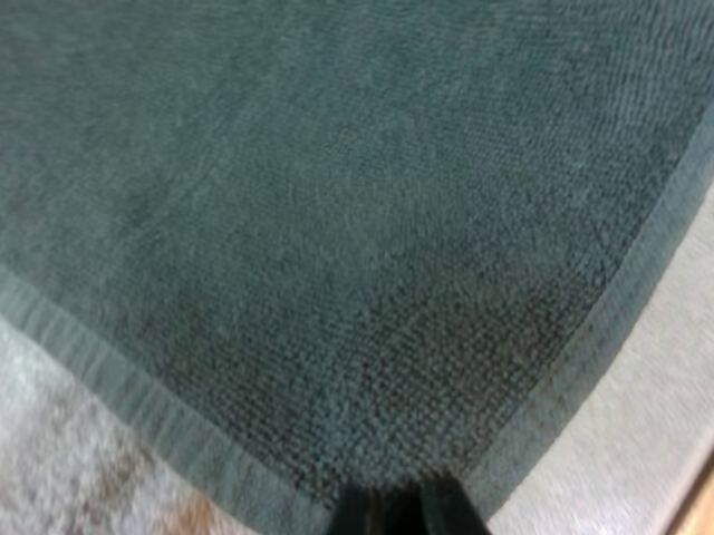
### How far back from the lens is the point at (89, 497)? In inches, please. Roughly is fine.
9 inches

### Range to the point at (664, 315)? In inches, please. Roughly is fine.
10 inches

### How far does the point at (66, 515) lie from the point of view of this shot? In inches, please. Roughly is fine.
9 inches

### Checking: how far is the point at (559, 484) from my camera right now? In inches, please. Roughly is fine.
10 inches

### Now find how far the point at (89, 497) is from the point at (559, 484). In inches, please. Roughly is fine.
7 inches

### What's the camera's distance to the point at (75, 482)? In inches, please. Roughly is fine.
9 inches

